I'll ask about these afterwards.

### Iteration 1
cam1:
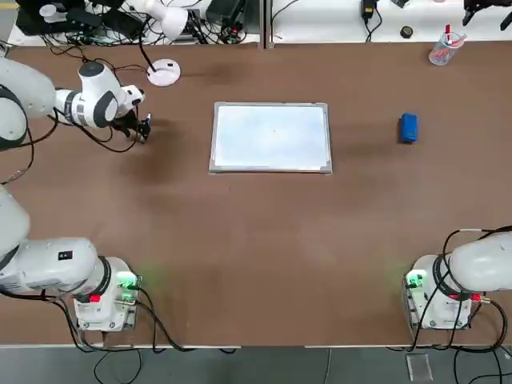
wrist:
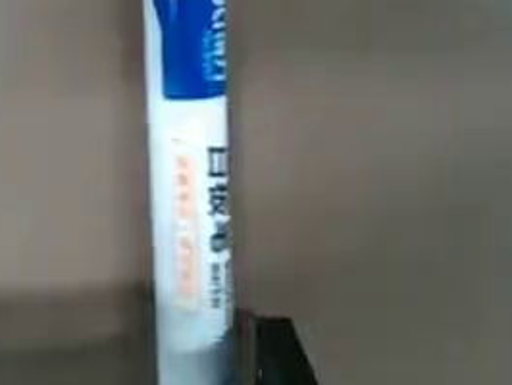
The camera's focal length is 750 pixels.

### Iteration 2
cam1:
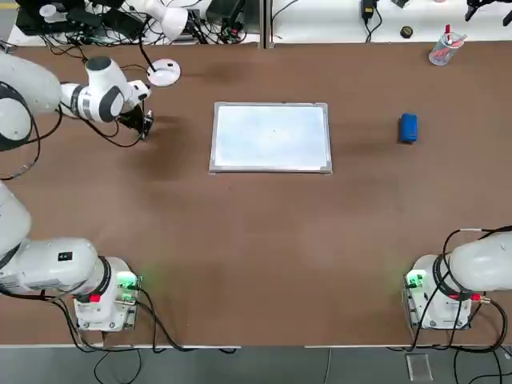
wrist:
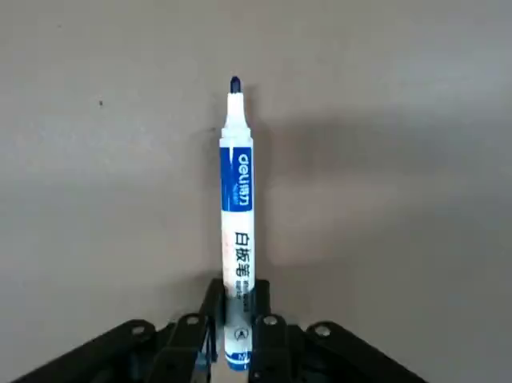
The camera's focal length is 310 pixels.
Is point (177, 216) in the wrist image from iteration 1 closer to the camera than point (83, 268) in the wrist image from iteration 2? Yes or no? yes
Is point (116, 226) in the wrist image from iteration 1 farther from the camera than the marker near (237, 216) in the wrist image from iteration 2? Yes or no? yes
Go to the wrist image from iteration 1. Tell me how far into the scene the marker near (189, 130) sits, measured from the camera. about 13.4 centimeters
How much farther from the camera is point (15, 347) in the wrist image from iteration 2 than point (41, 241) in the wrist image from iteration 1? 2.4 centimeters
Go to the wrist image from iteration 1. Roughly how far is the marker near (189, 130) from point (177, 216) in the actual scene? about 1.6 centimeters
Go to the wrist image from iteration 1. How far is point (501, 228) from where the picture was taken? about 16.0 centimeters
